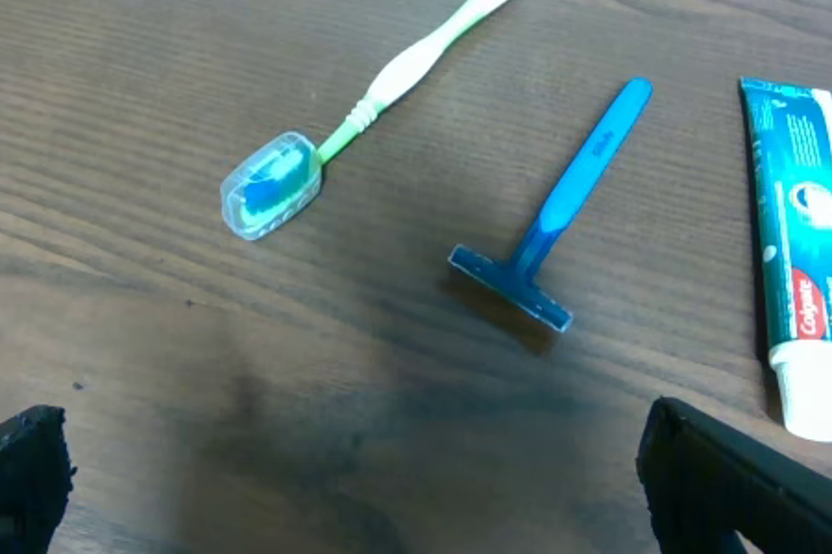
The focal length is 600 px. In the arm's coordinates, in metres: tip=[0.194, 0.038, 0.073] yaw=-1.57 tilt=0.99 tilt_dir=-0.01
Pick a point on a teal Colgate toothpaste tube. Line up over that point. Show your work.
Teal Colgate toothpaste tube: pixel (816, 361)
Going straight down, the gripper lands at: (332, 498)
Error right in the picture ~ 0.137 m
Error up in the picture ~ 0.035 m
Picture right, in the arm's axes = (cos(yaw), sin(yaw)) = (cos(-1.57), sin(-1.57)) = (0.001, -1.000)
Picture up, in the arm's axes = (-sin(yaw), cos(yaw)) = (1.000, 0.001)
Move = error right * picture right + error up * picture up = 0.137 * (0.001, -1.000) + 0.035 * (1.000, 0.001) = (0.035, -0.137) m
Target = tip + move = (0.194, 0.038) + (0.035, -0.137) = (0.229, -0.099) m
Distance to move = sqrt(0.035**2 + (-0.137)**2) = 0.141 m
Lined up before moving (within 0.02 m)? 0.141 >= 0.02, so no
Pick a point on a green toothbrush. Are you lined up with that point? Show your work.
Green toothbrush: pixel (270, 185)
Going straight down, the gripper lands at: (332, 498)
Error right in the picture ~ -0.022 m
Error up in the picture ~ 0.091 m
Picture right, in the arm's axes = (cos(yaw), sin(yaw)) = (cos(-1.57), sin(-1.57)) = (0.001, -1.000)
Picture up, in the arm's axes = (-sin(yaw), cos(yaw)) = (1.000, 0.001)
Move = error right * picture right + error up * picture up = -0.022 * (0.001, -1.000) + 0.091 * (1.000, 0.001) = (0.091, 0.022) m
Target = tip + move = (0.194, 0.038) + (0.091, 0.022) = (0.285, 0.060) m
Distance to move = sqrt(0.091**2 + 0.022**2) = 0.094 m
Lined up (within 0.02 m)? 0.094 >= 0.02, so no
